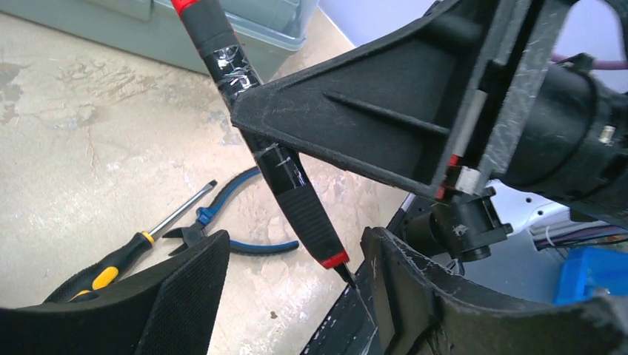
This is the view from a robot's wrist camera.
1. Depth reading at the point at column 180, row 68?
[1] 0.193 meters
[2] 0.929 meters
[3] 0.424 meters
[3]
2. Pick the nearer of the point at column 227, row 83 and the point at column 175, row 286.
[1] the point at column 227, row 83
[2] the point at column 175, row 286
[2]
3. I need to know which is nearer the camera, the point at column 89, row 112 or the point at column 471, row 33.
[1] the point at column 471, row 33
[2] the point at column 89, row 112
[1]
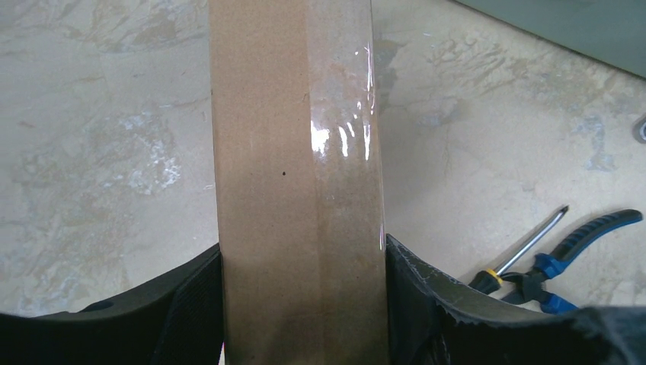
4. Depth reading at the point at column 519, row 40?
[1] 0.314 meters
[2] 0.639 meters
[1]
